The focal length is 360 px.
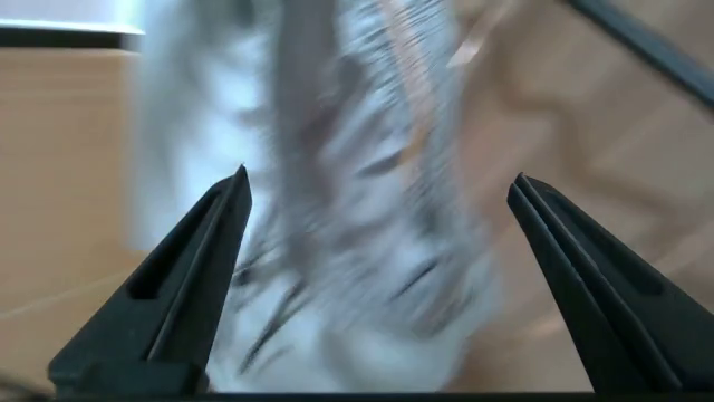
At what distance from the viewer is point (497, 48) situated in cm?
56.8

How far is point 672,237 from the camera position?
52.0cm

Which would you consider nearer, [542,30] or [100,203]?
[542,30]

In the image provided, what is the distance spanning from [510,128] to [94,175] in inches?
48.18

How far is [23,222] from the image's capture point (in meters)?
0.994

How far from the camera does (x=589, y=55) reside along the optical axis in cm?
50.7

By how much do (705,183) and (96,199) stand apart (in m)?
1.420

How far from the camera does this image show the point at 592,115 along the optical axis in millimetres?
525

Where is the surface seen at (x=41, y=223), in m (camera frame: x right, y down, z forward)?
(-0.884, 0.064, 1.010)

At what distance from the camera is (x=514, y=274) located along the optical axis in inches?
28.57

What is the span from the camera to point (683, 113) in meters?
0.450

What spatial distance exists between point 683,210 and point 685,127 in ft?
0.401

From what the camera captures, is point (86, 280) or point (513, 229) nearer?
point (513, 229)

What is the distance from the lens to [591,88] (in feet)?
1.696

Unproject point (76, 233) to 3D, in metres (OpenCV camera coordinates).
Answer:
(-0.805, 0.094, 1.036)

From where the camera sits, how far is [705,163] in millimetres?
461

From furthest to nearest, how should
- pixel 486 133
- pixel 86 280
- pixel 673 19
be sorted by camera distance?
pixel 86 280, pixel 486 133, pixel 673 19

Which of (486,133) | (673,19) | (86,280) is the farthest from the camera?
(86,280)

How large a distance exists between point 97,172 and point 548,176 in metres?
1.283

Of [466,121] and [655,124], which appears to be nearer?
[655,124]

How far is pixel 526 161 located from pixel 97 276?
1115mm

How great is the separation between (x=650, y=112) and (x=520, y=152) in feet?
0.606

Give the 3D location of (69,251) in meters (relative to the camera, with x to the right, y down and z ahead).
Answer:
(-0.796, 0.141, 1.000)
